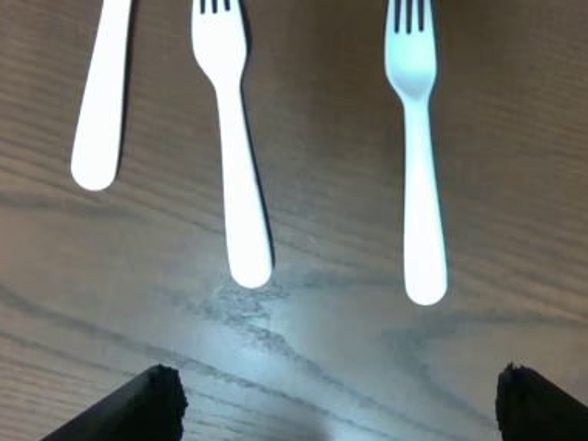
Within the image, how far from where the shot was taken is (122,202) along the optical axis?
267 mm

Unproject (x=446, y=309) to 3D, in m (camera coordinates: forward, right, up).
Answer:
(0.263, 0.082, -0.048)

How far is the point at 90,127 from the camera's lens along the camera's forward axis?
260 mm

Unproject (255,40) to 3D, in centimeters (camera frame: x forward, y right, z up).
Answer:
(25.2, -1.9, 9.0)

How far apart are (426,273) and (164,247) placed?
13.8 cm

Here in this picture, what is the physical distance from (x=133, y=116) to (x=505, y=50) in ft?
0.626

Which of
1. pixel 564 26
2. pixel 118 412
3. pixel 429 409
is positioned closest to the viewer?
pixel 118 412

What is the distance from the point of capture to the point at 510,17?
0.791 feet

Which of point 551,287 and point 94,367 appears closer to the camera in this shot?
point 551,287

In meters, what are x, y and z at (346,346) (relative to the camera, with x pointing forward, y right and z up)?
(0.270, 0.029, -0.068)

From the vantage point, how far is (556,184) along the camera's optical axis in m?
0.250

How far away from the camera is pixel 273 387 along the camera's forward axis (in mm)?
275

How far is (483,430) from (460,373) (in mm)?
37

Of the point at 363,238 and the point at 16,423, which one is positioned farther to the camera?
the point at 16,423

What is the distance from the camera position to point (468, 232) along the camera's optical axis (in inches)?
10.10

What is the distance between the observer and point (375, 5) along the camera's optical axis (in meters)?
0.245

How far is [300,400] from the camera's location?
0.904ft

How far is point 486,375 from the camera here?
10.48 inches

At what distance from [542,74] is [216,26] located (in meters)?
0.164

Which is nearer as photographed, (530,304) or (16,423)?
(530,304)

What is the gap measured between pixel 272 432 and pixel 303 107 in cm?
17.7

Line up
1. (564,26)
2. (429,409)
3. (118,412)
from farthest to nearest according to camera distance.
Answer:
(429,409), (564,26), (118,412)

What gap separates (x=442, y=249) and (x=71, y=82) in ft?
0.679
